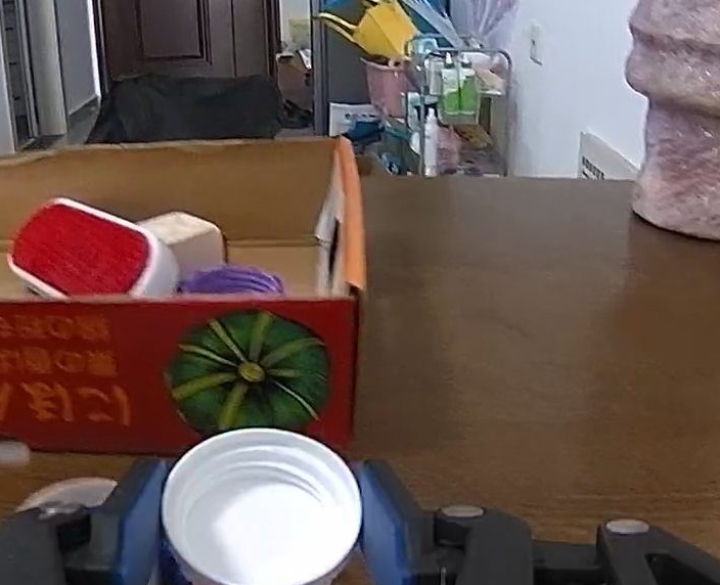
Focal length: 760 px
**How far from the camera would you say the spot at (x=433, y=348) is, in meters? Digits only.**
0.371

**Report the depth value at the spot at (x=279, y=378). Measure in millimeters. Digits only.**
270

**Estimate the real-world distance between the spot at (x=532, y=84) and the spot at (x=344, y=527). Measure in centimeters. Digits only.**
188.1

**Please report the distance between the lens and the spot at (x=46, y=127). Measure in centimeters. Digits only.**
374.2

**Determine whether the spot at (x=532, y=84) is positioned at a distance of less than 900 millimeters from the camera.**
no

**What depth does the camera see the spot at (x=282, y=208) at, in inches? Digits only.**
18.7

